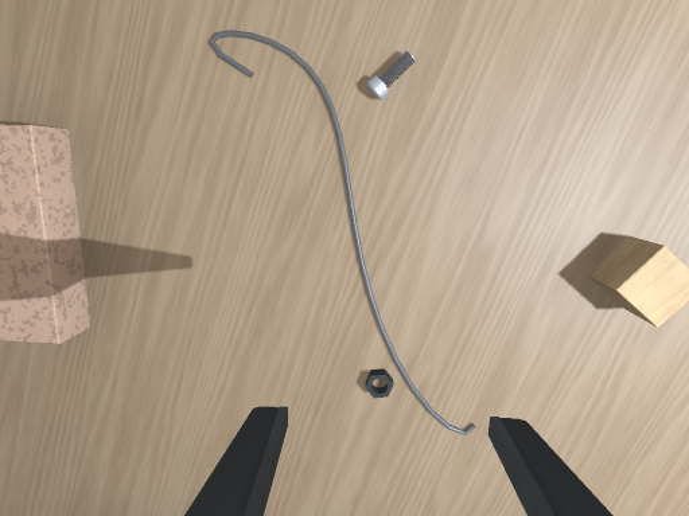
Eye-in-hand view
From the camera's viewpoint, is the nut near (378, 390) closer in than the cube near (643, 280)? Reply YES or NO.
NO
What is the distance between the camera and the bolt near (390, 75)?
23.1 centimeters
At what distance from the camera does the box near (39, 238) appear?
24.3 centimeters
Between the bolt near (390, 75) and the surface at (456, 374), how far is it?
18.8 centimeters
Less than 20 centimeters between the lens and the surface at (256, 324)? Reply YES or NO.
NO
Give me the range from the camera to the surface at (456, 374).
27.5 centimeters
